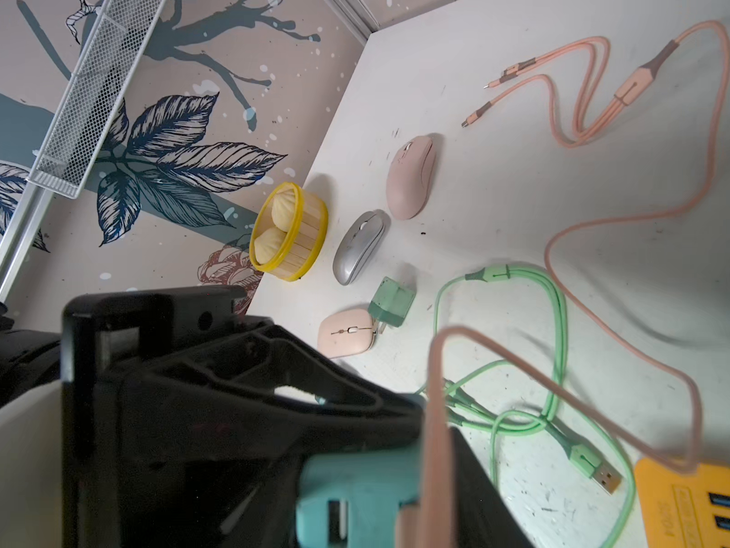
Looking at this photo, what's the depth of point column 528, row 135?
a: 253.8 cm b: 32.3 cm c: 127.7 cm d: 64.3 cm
b: 32.3 cm
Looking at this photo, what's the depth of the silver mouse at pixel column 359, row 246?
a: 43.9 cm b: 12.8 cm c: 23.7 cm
a: 43.9 cm
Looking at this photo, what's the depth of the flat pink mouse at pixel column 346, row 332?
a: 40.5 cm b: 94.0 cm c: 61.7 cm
a: 40.5 cm
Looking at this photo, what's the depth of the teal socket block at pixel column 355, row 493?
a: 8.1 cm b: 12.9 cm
a: 8.1 cm
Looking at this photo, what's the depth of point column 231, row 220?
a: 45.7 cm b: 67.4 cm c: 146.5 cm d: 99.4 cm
b: 67.4 cm
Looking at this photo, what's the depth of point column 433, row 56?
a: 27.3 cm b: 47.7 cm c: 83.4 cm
b: 47.7 cm
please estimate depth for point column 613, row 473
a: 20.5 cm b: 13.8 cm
a: 20.5 cm
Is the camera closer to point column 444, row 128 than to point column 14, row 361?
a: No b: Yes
a: No
